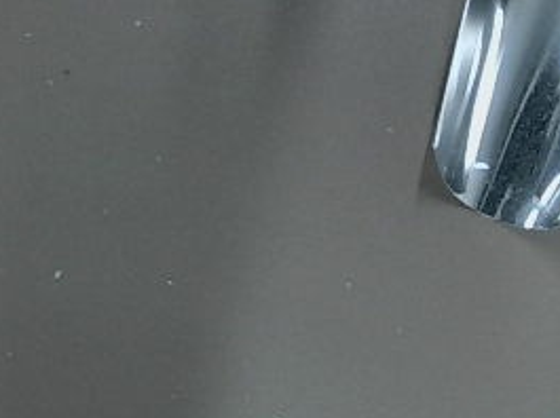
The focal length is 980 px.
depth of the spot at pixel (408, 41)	15.5 inches
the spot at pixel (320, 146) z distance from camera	15.4 inches
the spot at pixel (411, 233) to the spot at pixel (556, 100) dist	3.1 inches
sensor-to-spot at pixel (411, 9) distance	15.5 inches
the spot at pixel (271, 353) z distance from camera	15.3 inches
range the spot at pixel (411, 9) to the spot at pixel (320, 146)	2.7 inches
